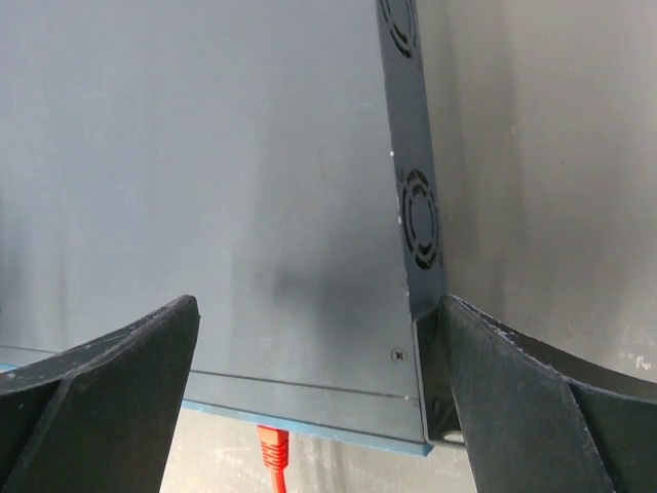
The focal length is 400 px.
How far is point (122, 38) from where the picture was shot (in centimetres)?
20.7

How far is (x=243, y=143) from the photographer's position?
16.2 cm

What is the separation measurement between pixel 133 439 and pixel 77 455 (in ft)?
0.077

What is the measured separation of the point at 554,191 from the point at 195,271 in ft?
0.496

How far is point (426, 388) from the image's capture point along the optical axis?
129 millimetres

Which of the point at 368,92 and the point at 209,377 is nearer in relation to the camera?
the point at 368,92

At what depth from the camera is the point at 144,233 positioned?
204 mm

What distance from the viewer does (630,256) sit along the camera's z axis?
0.133 m

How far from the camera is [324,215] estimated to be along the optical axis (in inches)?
5.61

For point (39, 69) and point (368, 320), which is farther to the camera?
point (39, 69)

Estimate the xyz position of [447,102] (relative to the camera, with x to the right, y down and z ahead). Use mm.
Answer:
(48, -60, 162)

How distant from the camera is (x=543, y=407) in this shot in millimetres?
78

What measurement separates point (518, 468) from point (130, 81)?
0.750 ft

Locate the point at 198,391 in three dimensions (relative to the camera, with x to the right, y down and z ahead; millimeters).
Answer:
(-61, 67, 188)

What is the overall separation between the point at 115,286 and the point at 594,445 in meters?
0.225

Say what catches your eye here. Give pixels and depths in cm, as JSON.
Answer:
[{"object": "switch", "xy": [206, 154], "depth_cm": 17.5}]

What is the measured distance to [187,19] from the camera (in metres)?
0.180

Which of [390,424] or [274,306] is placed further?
[274,306]
